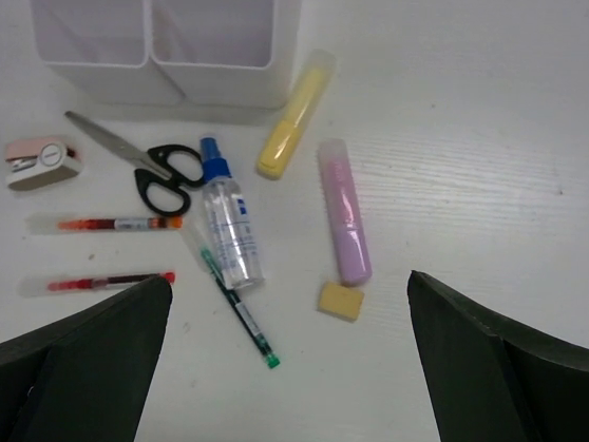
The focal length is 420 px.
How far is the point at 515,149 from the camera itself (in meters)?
0.340

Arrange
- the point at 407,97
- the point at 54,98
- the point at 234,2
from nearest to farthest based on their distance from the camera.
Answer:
1. the point at 234,2
2. the point at 407,97
3. the point at 54,98

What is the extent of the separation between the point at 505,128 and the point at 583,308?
156mm

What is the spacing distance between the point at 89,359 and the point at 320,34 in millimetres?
355

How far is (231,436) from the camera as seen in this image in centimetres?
33.0

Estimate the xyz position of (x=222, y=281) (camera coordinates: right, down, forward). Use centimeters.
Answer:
(-6.0, 5.0, 34.6)

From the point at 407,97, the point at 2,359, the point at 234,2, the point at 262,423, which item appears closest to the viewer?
the point at 2,359

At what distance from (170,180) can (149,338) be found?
0.835 ft

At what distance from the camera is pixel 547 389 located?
6.3cm

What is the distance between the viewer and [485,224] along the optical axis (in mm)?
333

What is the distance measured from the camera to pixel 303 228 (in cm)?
35.1

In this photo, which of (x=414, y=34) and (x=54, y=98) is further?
(x=54, y=98)

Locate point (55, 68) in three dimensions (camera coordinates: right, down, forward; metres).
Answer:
(-0.188, -0.120, 0.331)

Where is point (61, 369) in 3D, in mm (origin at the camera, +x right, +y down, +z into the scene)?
(-47, 30, 84)

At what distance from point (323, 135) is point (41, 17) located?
0.239 m

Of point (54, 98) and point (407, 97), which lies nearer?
point (407, 97)

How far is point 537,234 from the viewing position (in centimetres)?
32.7

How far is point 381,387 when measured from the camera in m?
0.322

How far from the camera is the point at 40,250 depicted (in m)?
0.377

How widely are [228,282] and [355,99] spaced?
0.622 ft

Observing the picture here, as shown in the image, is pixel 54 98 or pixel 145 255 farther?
pixel 54 98

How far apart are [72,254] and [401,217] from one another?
0.290 metres

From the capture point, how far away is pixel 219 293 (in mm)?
351
